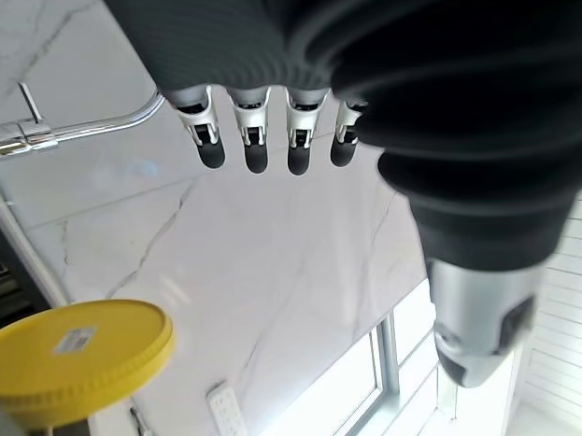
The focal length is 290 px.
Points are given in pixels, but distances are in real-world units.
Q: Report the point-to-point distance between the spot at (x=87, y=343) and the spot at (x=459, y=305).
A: 12.4 inches
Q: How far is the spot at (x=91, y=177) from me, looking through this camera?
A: 21.3 inches
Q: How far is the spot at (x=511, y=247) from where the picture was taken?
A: 2.5 inches
